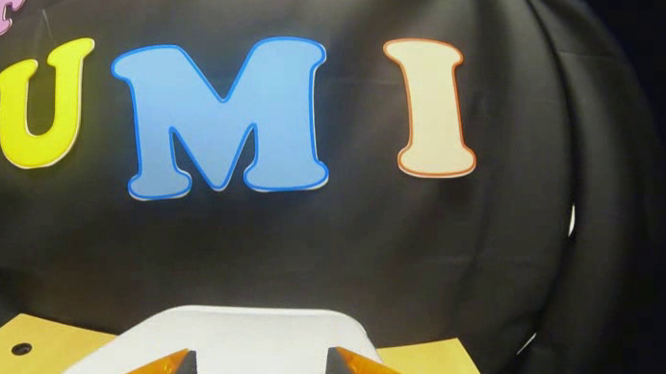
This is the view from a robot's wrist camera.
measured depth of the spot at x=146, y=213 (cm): 43
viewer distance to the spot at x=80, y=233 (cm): 41
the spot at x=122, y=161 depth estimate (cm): 41
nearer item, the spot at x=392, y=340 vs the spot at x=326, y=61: spot at x=326, y=61
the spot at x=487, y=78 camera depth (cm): 53
